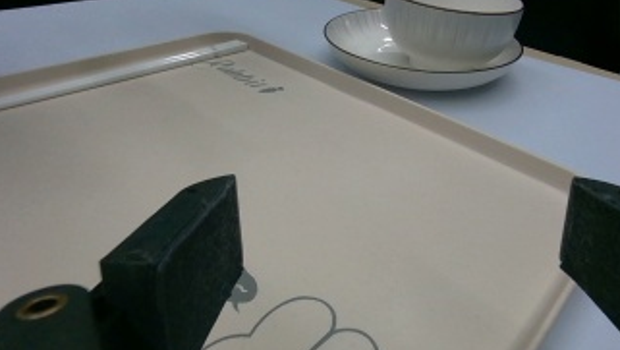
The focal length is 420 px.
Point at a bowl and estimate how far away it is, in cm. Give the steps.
Pixel: (450, 18)
Opposite edges: (387, 23), (518, 23)
Apparent size = 518 - 387 = 131 px
Real size ≈ 10.4 cm
Depth = focal length * real size / apparent size = 420 * 10.4 / 131 = 33.3 cm
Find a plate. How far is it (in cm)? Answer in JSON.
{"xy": [356, 33], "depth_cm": 41.5}
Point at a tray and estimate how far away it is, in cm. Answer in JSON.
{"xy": [393, 306], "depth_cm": 17.6}
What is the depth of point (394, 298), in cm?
17.9
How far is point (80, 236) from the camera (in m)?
0.198
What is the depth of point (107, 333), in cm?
6.3
